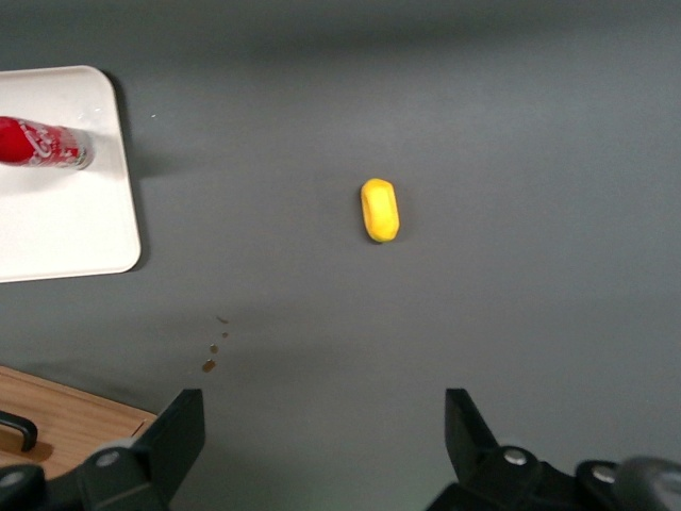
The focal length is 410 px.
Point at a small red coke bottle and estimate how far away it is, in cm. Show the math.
Position in the image: (29, 144)
Edges: (45, 165), (47, 124)
Size in pixels = √((47 − 45)² + (165 − 124)²) = 41 px
Real size ≈ 4.7 cm
Distance from the camera = focal length × real size ÷ size in pixels = 410 × 4.7 ÷ 41 = 47.0 cm
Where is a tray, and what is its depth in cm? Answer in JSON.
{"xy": [67, 218], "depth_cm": 55.1}
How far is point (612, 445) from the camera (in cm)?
63.5
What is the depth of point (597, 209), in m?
0.57
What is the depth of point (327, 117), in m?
0.54
